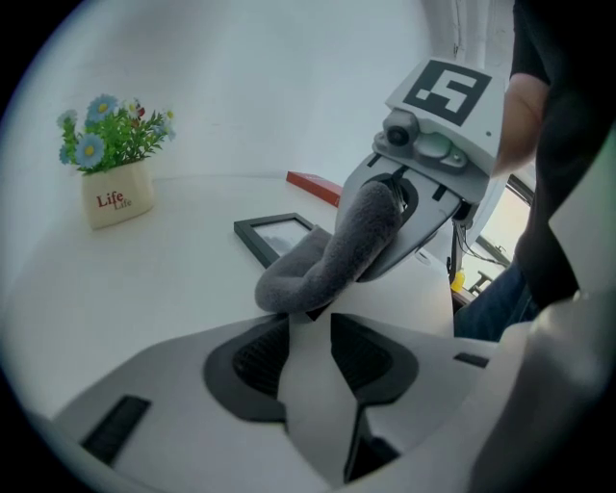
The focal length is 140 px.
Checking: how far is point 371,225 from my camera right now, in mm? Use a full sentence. The distance from the camera to point 371,225 comes out to 70 mm.
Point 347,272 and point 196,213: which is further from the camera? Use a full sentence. From the camera's viewpoint, the farther of point 347,272 and point 196,213 is point 196,213.
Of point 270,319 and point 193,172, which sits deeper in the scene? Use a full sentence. In this photo, of point 270,319 and point 193,172, the more distant one is point 193,172.
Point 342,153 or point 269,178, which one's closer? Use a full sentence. Between point 269,178 and point 342,153, the one more in the foreground is point 269,178.
